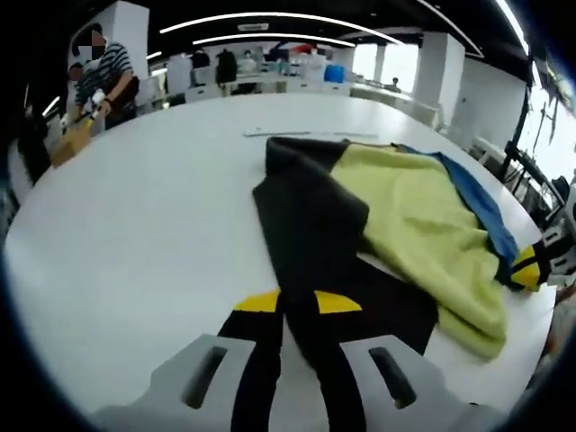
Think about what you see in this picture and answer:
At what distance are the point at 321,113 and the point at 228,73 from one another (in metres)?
1.820

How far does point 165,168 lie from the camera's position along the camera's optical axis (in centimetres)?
24.2

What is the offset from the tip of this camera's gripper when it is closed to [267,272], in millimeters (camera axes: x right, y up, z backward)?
(-18, 6, -11)

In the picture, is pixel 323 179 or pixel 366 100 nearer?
pixel 323 179

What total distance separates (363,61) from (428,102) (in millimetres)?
2773

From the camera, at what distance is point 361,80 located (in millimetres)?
3466

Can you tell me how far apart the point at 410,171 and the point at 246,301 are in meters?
0.293

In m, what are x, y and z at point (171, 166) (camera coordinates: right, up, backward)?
(-0.195, 0.071, -0.246)

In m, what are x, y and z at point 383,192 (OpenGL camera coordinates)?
(0.105, 0.023, -0.212)

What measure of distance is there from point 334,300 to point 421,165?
301 millimetres

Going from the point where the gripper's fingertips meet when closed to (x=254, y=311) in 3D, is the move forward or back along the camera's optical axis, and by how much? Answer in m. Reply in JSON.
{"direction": "back", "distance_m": 0.038}

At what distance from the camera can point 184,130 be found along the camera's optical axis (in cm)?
38.3

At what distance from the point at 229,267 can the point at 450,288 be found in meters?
0.182

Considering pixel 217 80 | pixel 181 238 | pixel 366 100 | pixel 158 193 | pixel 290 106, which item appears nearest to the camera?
pixel 181 238

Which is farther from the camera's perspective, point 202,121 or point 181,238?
point 202,121

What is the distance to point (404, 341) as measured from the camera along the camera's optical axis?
0.090m

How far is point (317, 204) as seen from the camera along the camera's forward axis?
166mm

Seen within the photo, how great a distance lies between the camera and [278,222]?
0.163m

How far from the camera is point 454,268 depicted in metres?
0.129

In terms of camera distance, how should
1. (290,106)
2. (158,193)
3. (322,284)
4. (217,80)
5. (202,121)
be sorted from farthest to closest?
(217,80), (290,106), (202,121), (158,193), (322,284)

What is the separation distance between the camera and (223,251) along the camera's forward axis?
145mm

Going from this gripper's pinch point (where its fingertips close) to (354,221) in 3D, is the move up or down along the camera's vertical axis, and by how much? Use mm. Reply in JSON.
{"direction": "up", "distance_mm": 42}

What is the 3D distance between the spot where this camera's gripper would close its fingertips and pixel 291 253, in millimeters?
26

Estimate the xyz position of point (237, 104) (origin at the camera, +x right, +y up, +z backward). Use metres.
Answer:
(-0.206, 0.373, -0.570)

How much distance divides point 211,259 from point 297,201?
0.300ft

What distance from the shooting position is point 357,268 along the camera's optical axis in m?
0.136
